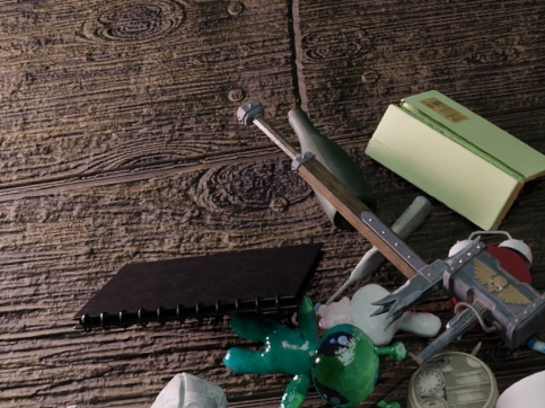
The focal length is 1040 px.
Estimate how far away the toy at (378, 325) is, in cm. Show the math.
Edges: (319, 305), (432, 337)
True size: about 12.2 cm
Apparent size = sqrt((432 - 319)^2 + (337 - 305)^2) = 117 px
Depth = focal length * true size / apparent size = 1040 * 12.2 / 117 = 108.4 cm
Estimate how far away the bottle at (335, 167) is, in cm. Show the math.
Edges: (293, 108), (348, 227)
True size: about 15.0 cm
Apparent size = sqrt((348 - 293)^2 + (227 - 108)^2) = 131 px
Depth = focal length * true size / apparent size = 1040 * 15.0 / 131 = 119.1 cm
